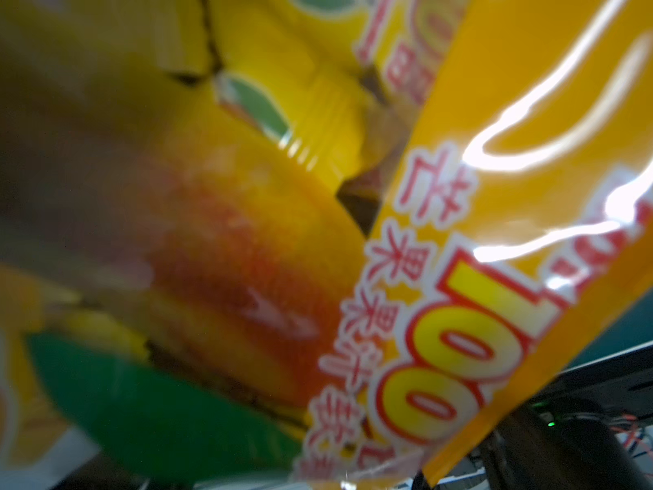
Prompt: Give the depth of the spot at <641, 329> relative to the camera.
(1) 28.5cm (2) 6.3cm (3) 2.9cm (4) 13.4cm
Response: 4

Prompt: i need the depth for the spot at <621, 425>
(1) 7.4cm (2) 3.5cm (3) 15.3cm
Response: 3

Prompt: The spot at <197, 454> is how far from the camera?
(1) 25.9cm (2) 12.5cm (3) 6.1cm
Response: 2

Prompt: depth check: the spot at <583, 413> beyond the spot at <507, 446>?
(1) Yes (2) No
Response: 1

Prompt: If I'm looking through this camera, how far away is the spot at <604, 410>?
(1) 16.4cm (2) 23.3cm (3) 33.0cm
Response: 1

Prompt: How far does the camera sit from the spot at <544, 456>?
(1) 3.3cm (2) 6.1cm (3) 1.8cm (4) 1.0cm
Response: 2

